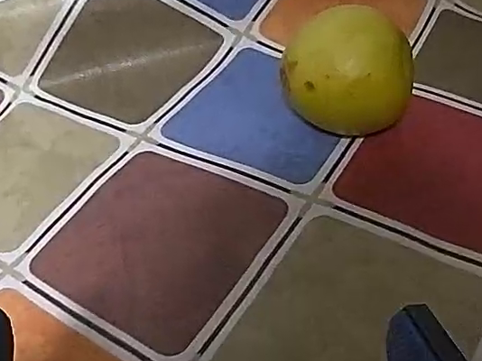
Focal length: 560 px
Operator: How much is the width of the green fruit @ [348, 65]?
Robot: 4.7 cm
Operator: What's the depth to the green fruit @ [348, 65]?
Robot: 18.1 cm
